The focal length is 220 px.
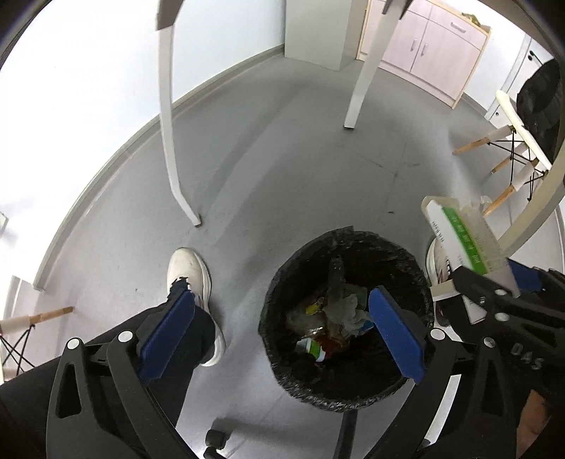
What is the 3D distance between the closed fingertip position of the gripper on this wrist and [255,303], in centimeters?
41.0

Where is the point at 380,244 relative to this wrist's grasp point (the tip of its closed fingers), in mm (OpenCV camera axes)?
(154, -17, 178)

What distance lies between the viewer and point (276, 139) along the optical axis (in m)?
0.732

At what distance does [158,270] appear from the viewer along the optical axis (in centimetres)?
53.6

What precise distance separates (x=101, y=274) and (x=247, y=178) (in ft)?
1.924

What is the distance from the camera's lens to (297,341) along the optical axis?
0.410 metres

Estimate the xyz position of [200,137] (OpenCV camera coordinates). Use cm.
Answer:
(-30.8, -36.8, 74.1)

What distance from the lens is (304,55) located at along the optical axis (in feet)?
3.332

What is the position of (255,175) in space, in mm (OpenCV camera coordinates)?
(-79, -180, 664)

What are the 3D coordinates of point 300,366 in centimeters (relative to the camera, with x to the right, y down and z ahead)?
(3.0, 20.0, 27.9)

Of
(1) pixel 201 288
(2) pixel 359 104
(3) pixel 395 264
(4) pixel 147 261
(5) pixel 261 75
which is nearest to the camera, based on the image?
(3) pixel 395 264

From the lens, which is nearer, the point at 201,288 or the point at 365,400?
the point at 365,400

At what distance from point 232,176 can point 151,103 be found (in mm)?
519

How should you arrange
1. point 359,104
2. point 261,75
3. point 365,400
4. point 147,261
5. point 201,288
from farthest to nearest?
point 261,75 > point 359,104 > point 147,261 > point 201,288 > point 365,400

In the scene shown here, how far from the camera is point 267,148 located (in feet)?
2.336

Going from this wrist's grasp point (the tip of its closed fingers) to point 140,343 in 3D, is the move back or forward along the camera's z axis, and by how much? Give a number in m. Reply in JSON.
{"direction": "back", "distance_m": 0.067}

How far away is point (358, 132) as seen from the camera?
762 mm

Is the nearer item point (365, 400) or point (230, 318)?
point (365, 400)

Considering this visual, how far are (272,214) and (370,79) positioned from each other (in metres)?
0.543

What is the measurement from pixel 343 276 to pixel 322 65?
1.299 m

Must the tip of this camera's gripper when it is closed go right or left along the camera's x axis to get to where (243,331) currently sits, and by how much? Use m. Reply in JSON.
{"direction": "left", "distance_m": 0.090}

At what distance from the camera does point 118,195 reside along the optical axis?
0.639 meters

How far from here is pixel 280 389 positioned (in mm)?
422

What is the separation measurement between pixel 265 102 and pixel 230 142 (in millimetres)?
293

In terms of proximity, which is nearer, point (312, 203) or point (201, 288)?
point (201, 288)

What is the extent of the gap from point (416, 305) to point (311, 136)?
0.664 meters

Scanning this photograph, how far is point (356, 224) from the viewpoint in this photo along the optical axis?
60.0 centimetres
